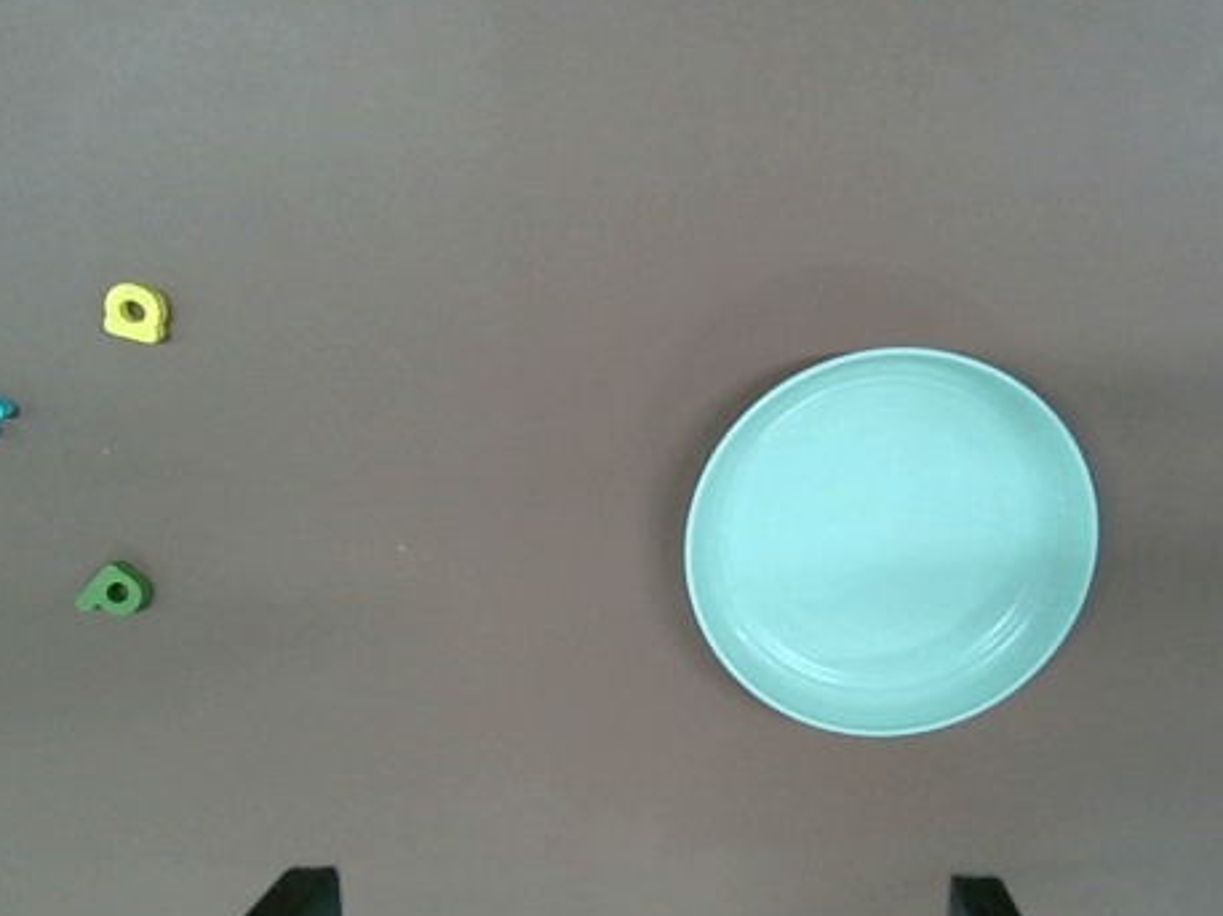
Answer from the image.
estimated width of the green plate near (890, 530) ... 19.5 cm
the green plate near (890, 530) observed depth ... 50.6 cm
